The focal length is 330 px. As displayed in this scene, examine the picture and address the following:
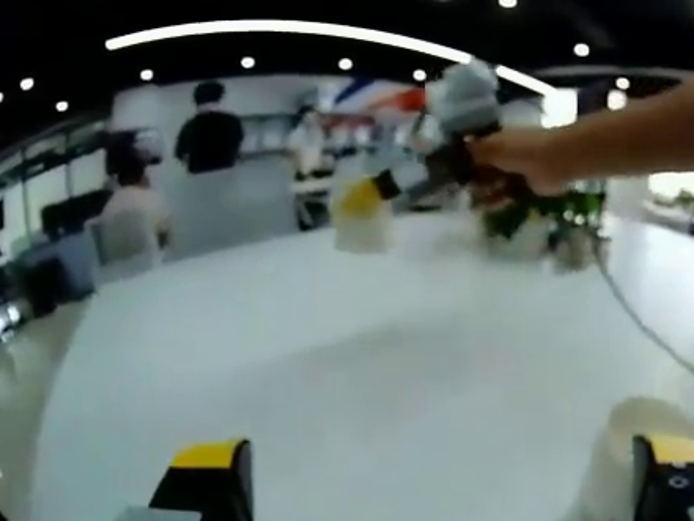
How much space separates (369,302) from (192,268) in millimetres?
578

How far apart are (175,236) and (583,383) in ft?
3.637

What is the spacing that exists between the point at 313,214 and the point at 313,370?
252.9cm

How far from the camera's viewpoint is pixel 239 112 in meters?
4.566

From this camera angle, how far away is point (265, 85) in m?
4.612

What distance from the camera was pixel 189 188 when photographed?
1.006 m

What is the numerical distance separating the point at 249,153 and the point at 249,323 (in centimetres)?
473.8

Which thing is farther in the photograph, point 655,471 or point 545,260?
point 545,260

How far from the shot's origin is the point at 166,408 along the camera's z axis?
1.117 ft

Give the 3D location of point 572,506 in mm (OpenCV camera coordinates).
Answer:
(163, 192, 164)

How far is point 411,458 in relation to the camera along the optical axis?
25.3cm

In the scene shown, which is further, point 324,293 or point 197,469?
point 324,293

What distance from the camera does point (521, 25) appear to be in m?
3.040

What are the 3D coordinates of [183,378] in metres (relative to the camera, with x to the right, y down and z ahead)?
(-0.232, 0.146, 0.399)

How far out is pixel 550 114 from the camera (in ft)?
16.014

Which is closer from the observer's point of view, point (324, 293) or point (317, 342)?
point (317, 342)

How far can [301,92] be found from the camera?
4.871 meters

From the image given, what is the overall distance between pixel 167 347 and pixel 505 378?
504 mm

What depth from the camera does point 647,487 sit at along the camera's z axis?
46 mm

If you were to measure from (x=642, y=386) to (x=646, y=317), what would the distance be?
0.777 ft

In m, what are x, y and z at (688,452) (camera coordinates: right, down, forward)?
(0.096, 0.055, 0.046)

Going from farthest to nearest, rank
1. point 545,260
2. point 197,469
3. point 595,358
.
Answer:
point 545,260 → point 595,358 → point 197,469

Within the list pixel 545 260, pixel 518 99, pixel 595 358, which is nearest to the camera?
pixel 595 358
